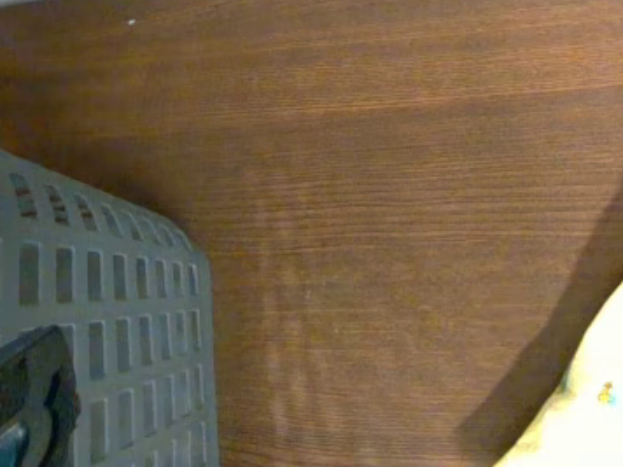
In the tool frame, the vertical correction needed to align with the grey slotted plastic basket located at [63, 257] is 3.9 inches down.
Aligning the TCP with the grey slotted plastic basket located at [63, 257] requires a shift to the left.
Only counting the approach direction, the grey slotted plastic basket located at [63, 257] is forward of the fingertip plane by 6.3 inches.
